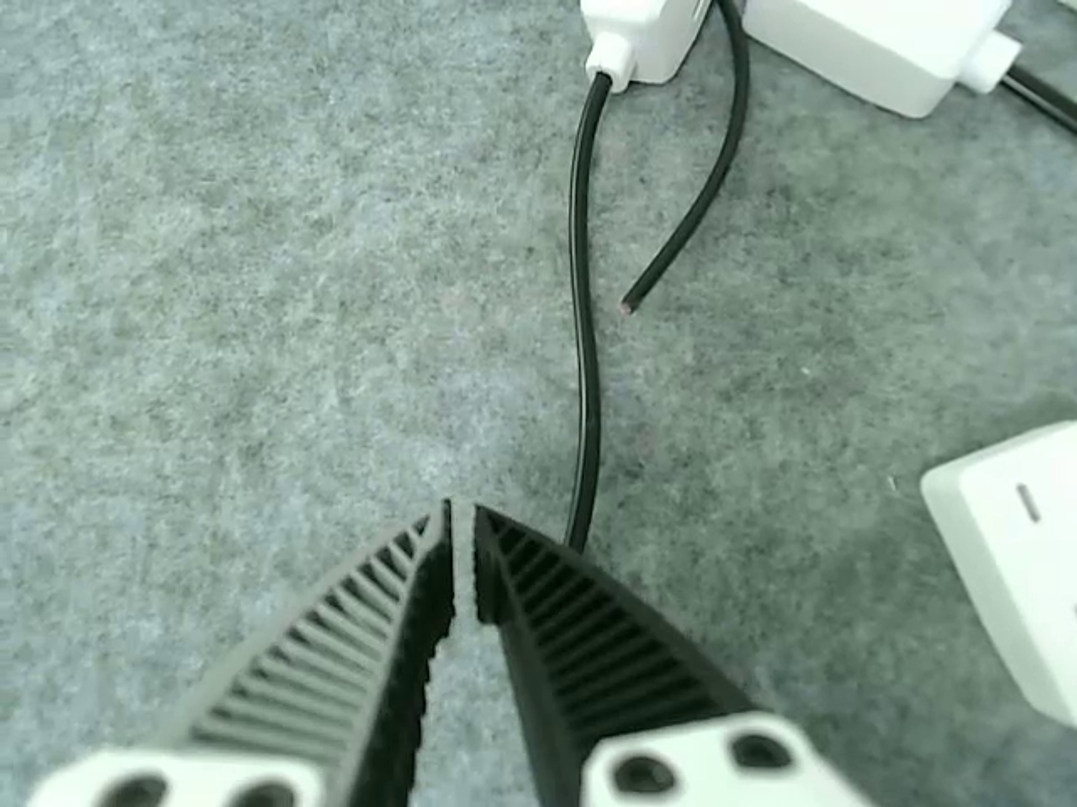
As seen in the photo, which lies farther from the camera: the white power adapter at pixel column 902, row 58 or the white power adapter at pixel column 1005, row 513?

the white power adapter at pixel column 902, row 58

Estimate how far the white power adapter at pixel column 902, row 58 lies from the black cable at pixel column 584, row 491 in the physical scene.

10.4 centimeters

